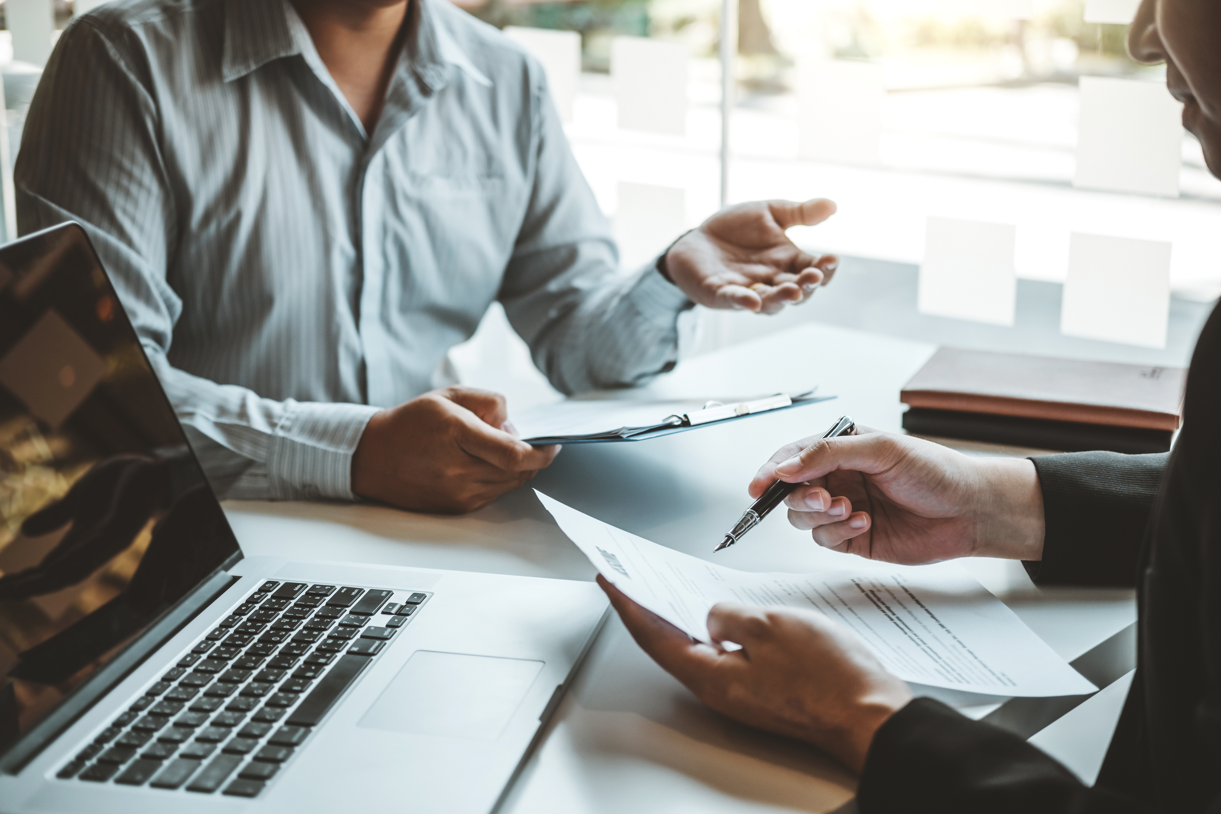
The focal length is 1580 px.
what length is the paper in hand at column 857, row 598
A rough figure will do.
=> 34cm
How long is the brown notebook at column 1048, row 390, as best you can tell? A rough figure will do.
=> 21cm
